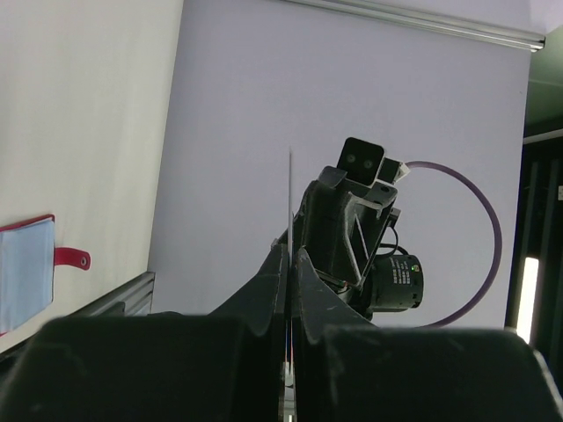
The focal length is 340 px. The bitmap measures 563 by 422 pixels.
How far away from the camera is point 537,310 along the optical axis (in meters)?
1.783

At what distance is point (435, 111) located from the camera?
874 mm

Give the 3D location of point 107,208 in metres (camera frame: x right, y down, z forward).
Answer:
(-0.276, -0.004, 0.528)

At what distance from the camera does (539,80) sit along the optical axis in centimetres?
154.5

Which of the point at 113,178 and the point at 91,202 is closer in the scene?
the point at 91,202

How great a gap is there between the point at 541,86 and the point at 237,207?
5.280 ft

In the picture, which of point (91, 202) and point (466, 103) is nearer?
point (91, 202)

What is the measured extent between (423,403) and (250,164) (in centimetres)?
84.2

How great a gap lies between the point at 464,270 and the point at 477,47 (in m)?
0.574

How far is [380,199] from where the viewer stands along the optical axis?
28.7 cm

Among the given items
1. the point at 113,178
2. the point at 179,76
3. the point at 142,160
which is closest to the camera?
the point at 113,178

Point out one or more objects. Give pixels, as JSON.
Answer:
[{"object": "card", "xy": [290, 193]}]

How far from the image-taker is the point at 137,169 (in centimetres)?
63.6

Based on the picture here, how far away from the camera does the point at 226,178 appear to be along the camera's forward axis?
85.1 cm

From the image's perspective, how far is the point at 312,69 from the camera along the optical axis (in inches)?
33.96

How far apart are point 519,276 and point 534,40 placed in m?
1.440

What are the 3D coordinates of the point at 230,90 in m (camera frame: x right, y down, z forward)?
(-0.139, -0.299, 0.850)

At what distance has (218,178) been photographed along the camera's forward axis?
0.850 metres
